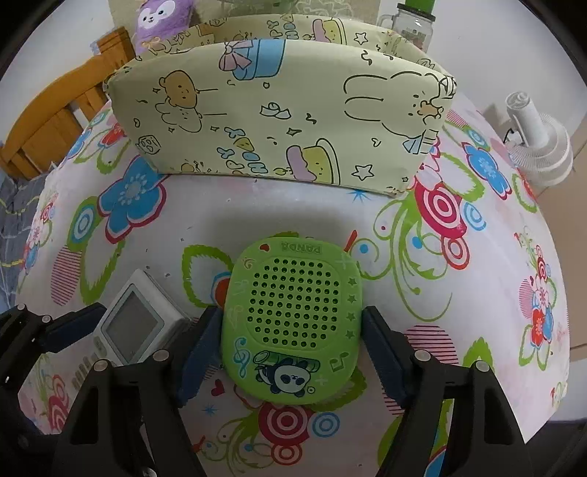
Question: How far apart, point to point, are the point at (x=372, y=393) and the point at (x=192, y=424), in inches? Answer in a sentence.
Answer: Measured point to point, the point at (x=372, y=393) and the point at (x=192, y=424) are 4.1 in apart.

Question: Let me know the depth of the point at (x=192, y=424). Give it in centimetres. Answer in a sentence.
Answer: In camera coordinates, the point at (x=192, y=424) has a depth of 9.3 cm.

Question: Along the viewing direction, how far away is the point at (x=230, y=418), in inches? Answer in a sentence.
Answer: Along the camera's viewing axis, the point at (x=230, y=418) is 3.8 in out.

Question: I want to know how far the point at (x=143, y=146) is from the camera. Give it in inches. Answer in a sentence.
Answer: Looking through the camera, the point at (x=143, y=146) is about 4.8 in away.

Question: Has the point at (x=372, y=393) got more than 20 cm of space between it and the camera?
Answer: no

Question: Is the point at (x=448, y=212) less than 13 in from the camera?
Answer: yes

